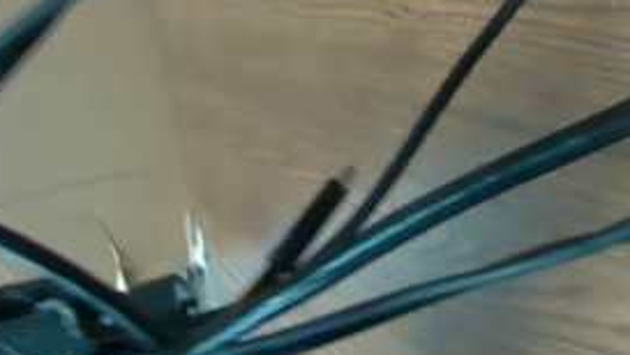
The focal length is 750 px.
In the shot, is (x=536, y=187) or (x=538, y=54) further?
(x=536, y=187)

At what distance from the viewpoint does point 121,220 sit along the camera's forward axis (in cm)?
96.3

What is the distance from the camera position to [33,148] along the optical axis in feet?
2.918

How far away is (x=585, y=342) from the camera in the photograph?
1.399 feet

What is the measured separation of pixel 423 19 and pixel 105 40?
21.03 inches

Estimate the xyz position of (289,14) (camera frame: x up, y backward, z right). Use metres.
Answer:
(0.139, -0.632, -0.020)

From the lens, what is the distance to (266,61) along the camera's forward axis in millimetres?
691

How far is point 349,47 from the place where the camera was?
0.560 m

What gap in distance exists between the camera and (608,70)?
360mm

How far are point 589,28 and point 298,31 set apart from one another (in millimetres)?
304

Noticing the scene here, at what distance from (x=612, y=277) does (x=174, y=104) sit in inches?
26.39

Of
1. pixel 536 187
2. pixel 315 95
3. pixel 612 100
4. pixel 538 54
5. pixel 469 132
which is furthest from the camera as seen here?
pixel 315 95

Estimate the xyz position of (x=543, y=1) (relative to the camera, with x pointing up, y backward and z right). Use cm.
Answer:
(9.3, -38.3, 12.1)

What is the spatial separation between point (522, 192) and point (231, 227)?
503 mm

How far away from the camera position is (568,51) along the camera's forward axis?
377mm

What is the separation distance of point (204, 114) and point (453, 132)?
1.462 feet

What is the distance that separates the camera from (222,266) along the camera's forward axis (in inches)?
37.83

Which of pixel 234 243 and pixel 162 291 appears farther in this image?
pixel 162 291

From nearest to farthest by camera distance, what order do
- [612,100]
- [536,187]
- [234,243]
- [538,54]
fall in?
[612,100] < [538,54] < [536,187] < [234,243]

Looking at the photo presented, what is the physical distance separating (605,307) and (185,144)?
0.646 meters

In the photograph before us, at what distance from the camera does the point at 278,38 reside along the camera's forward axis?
0.660 metres

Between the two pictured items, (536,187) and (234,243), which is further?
(234,243)

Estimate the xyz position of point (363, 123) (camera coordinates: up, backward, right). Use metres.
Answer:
(0.042, -0.573, 0.038)
